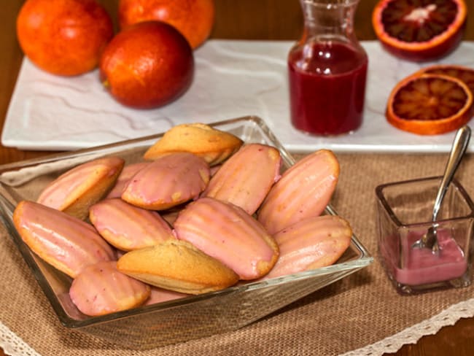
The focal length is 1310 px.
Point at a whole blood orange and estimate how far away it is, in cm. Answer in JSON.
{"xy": [147, 65], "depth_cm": 99.0}
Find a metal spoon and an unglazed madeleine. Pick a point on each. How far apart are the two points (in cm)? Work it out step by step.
Metal spoon: at (444, 185), depth: about 83.5 cm
Unglazed madeleine: at (177, 268), depth: about 71.6 cm
Difference across the image: about 17.1 cm
Depth difference = 83.5 - 71.6 = 11.9 cm
Straight-line distance = sqrt(difference across the image^2 + depth difference^2) = sqrt(17.1^2 + 11.9^2) = 20.8 cm
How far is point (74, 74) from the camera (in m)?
1.073
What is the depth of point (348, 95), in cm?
97.0
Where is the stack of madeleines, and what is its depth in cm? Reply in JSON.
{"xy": [185, 219], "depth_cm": 75.7}
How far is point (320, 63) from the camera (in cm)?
96.7
